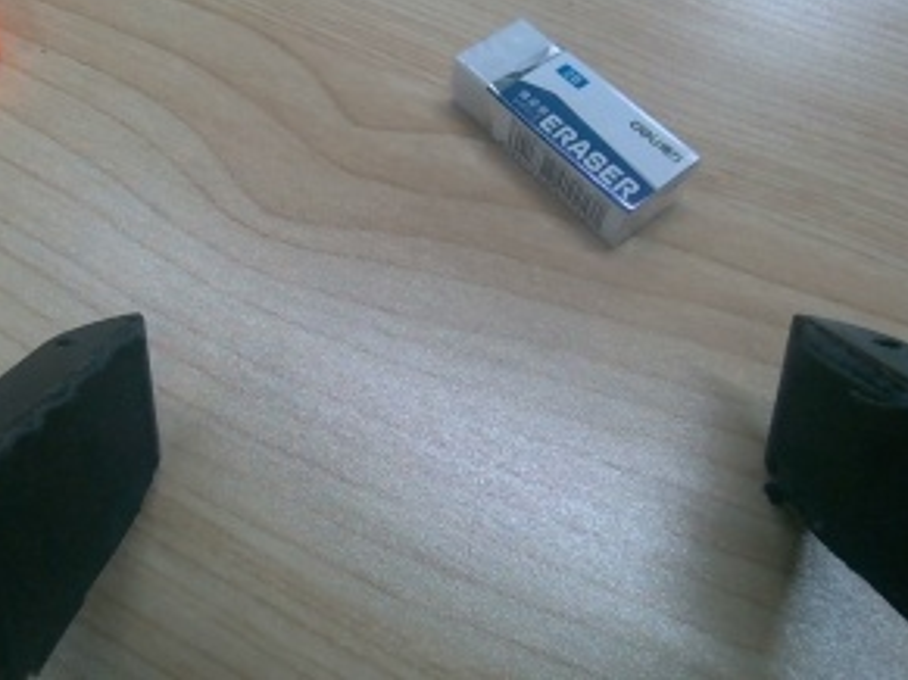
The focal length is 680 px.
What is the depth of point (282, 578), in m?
0.092
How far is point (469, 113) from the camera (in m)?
0.129
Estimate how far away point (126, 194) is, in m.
0.121
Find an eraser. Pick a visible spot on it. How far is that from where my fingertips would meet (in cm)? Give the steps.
Where the fingertips would meet: at (455, 344), depth ≈ 11.2 cm
Eraser: at (578, 135), depth ≈ 11.3 cm
Ahead = object depth − fingertip depth = 11.3 − 11.2 = 0.1 cm
Right of the fingertips ≈ 2.1 cm
Down from the fingertips ≈ -3.5 cm
Total distance = √(ahead² + right² + down²) = √(0.1² + 2.1² + (-3.5)²) = 4.1 cm
